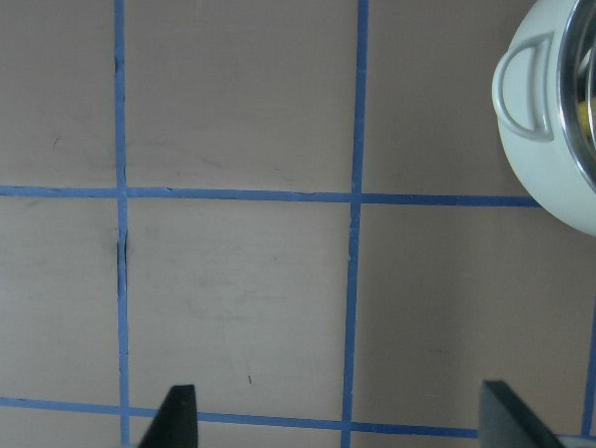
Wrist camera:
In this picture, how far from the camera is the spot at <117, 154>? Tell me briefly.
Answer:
Around 47.1cm.
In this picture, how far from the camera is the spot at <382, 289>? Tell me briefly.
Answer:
Around 46.2cm.
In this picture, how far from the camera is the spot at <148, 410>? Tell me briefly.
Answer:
Around 49.8cm.
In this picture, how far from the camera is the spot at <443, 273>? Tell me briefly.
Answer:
Around 45.5cm.
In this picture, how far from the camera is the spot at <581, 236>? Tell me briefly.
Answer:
Around 43.9cm.
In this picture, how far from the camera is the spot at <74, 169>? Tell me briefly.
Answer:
Around 47.7cm.
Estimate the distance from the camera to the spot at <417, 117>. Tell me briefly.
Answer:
44.2cm or so.
